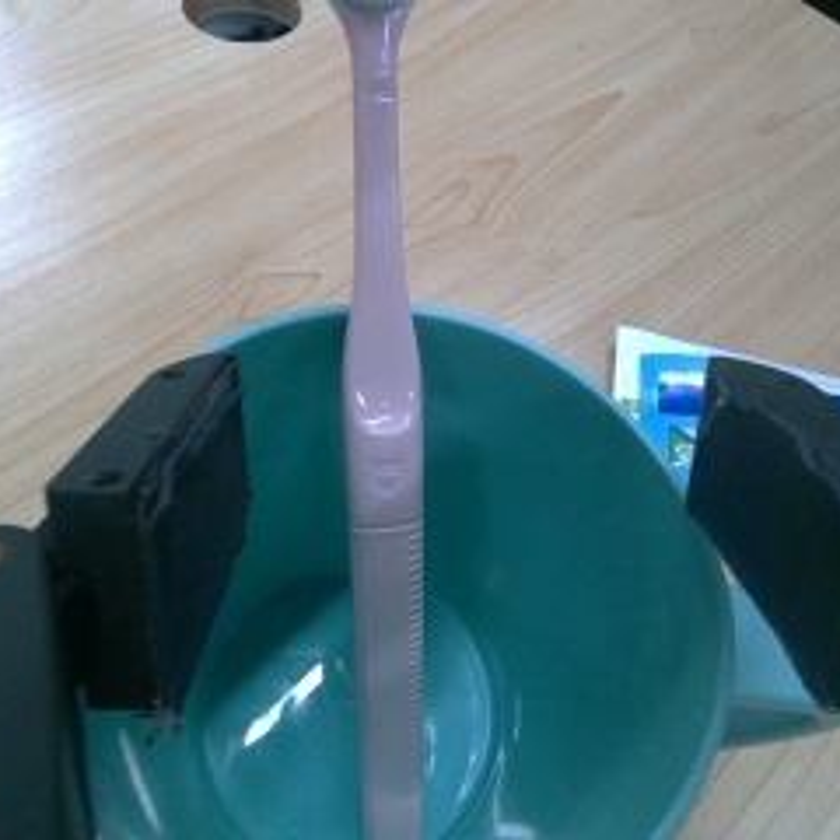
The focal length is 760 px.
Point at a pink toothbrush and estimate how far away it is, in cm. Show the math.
Pixel: (383, 435)
Opposite edges: (345, 420), (422, 419)
Apparent size = sqrt((422 - 345)^2 + (420 - 419)^2) = 77 px
Actual size: about 1.0 cm
Distance = focal length * actual size / apparent size = 760 * 1.0 / 77 = 9.9 cm
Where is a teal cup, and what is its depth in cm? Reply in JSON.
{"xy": [593, 579], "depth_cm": 13.5}
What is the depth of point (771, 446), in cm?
8.4
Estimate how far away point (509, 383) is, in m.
0.128
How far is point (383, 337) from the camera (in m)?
0.099
